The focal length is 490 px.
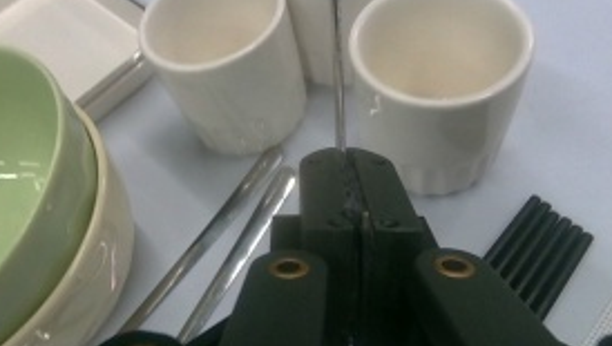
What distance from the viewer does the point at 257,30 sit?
0.229m

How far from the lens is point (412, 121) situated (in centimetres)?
16.8

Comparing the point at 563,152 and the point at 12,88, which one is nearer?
the point at 12,88

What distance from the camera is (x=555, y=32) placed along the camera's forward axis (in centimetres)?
25.2

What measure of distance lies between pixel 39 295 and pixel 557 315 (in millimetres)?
179

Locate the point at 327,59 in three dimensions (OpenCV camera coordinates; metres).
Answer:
(0.010, -0.055, 0.232)

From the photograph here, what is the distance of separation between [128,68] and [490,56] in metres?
0.180

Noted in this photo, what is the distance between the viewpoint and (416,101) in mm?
159

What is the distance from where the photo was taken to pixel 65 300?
15.5cm

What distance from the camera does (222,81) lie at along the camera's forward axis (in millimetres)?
189

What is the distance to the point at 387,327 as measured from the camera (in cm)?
8.0

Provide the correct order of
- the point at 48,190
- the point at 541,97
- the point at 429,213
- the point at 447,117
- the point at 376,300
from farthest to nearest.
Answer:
the point at 541,97
the point at 429,213
the point at 447,117
the point at 48,190
the point at 376,300

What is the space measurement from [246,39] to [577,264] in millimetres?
176

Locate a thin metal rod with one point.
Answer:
[336,10]

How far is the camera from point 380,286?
0.079 metres

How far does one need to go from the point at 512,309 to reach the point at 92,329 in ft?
0.566

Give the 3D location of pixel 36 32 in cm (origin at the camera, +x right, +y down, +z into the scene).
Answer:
(-17.5, -9.1, 30.7)

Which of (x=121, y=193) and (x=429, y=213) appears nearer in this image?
(x=121, y=193)
